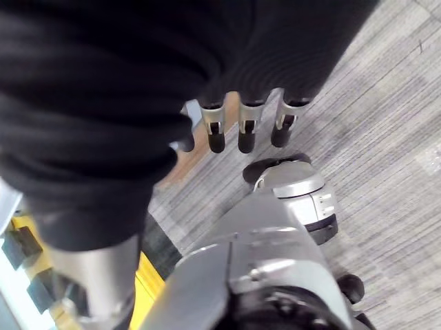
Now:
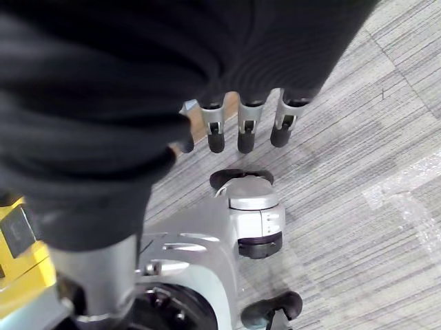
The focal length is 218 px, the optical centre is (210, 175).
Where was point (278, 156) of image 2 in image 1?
[311, 135]
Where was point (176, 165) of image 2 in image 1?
[206, 163]
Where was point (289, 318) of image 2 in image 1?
[352, 302]
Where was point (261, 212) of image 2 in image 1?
[311, 196]
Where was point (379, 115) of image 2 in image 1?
[420, 69]
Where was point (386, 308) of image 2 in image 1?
out of view
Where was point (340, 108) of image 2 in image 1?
[374, 70]
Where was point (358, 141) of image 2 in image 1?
[401, 103]
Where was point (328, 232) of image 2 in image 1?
[381, 206]
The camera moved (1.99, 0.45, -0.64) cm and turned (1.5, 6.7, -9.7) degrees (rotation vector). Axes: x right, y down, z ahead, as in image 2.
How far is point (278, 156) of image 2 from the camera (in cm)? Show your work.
Match in image 1: (311, 135)
Lens distortion: small
Corrected for the turn = (311, 135) rotated by (-1.5, -6.7, 9.7) degrees = (286, 157)
Parallax in x = 286 - 278 = 8 px, too small to triangulate
Depth ≈ 59.1 cm
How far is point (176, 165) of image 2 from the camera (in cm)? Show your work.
Match in image 1: (206, 163)
Lens distortion: small
Corrected for the turn = (206, 163) rotated by (-1.5, -6.7, 9.7) degrees = (182, 166)
Parallax in x = 182 - 176 = 6 px, too small to triangulate
Depth ≈ 68.3 cm
